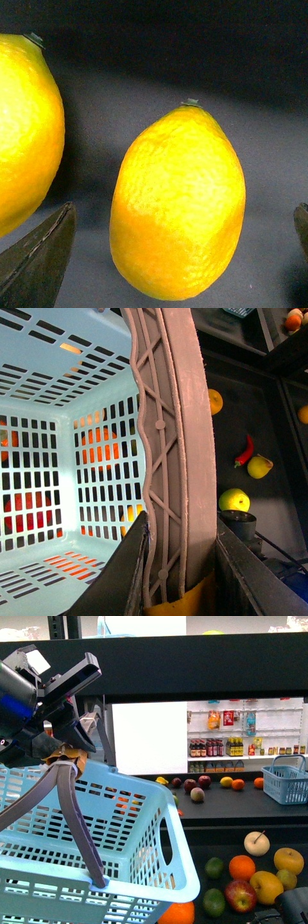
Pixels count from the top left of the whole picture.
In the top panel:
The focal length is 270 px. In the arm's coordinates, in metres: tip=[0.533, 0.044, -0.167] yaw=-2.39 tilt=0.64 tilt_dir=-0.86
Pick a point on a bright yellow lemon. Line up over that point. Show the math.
Bright yellow lemon: pixel (178, 203)
Where the gripper would land: (182, 213)
Error right in the image ≈ -0.002 m
Error up in the image ≈ 0.003 m
Image right, in the arm's axes = (cos(yaw), sin(yaw)) = (cos(-2.39), sin(-2.39)) = (-0.731, -0.683)
Image up, in the arm's axes = (-sin(yaw), cos(yaw)) = (0.683, -0.731)
Move = error right * image right + error up * image up = -0.002 * (-0.731, -0.683) + 0.003 * (0.683, -0.731) = (0.004, -0.001) m
Target = tip + move = (0.533, 0.044) + (0.004, -0.001) = (0.537, 0.043) m
Distance to move = sqrt(0.004^2 + (-0.001)^2) = 0.004 m
Lined up before the move (within 0.02 m)? 0.004 < 0.02, so yes
